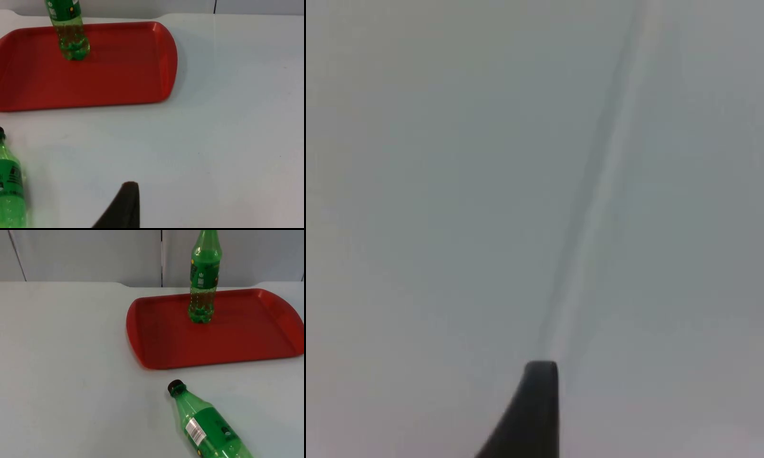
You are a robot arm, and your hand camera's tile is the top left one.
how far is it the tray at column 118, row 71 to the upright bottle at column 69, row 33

Approx. 12 cm

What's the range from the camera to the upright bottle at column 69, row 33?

Approx. 57 cm

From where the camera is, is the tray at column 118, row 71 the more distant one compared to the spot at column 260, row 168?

Yes

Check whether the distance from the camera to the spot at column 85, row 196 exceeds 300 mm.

Yes

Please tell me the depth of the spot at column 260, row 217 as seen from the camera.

Approx. 39 cm

